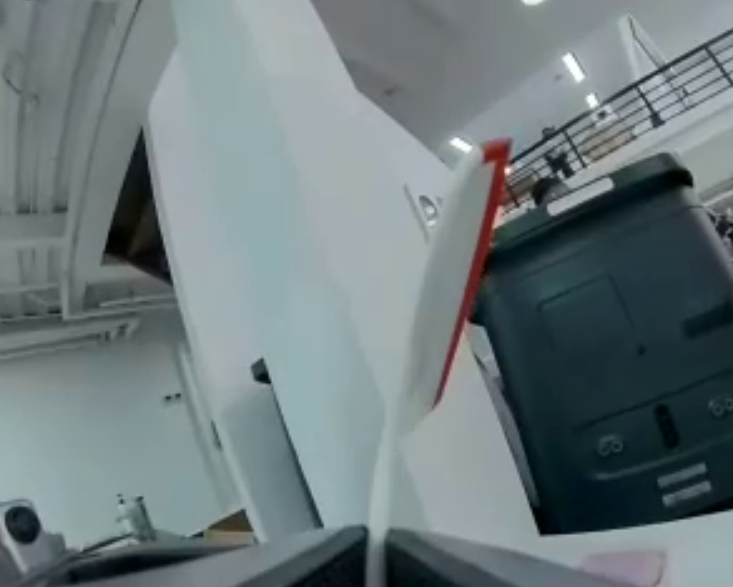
**What's the depth of pixel (202, 28) in this frame?**
Estimated at 0.66 m.

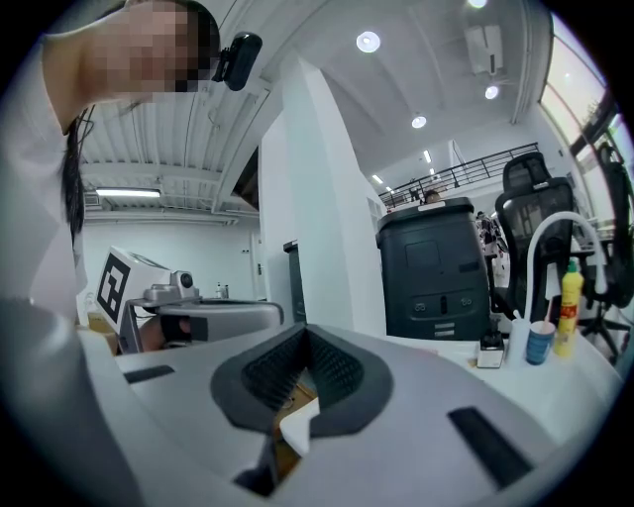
**What's the depth of pixel (206, 204) in this frame?**
Estimated at 3.02 m.

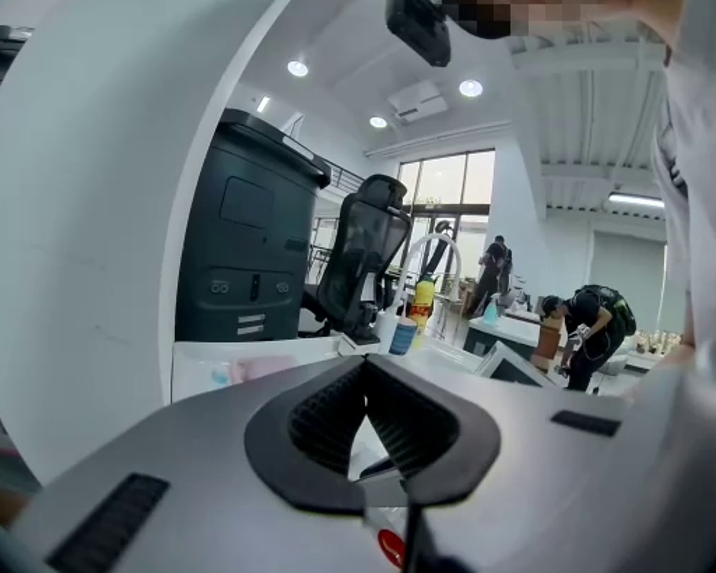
**What's the depth of pixel (181, 273) in this frame?**
Estimated at 0.45 m.

